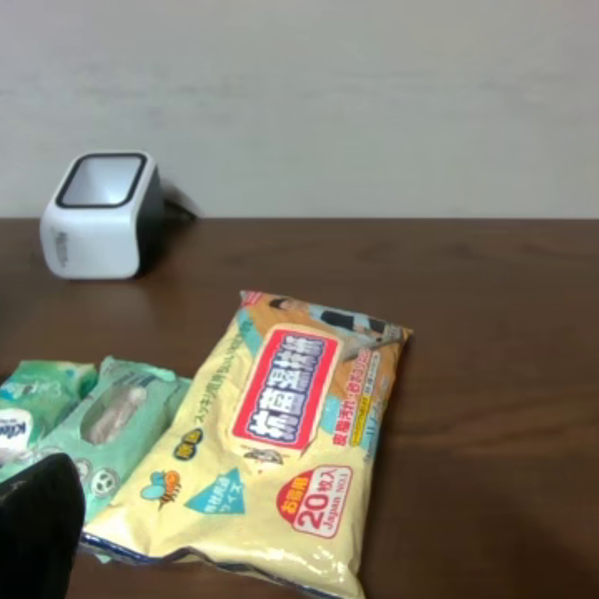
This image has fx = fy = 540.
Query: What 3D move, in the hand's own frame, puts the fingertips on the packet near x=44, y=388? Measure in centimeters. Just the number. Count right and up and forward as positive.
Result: -17.9, -11.0, 19.3
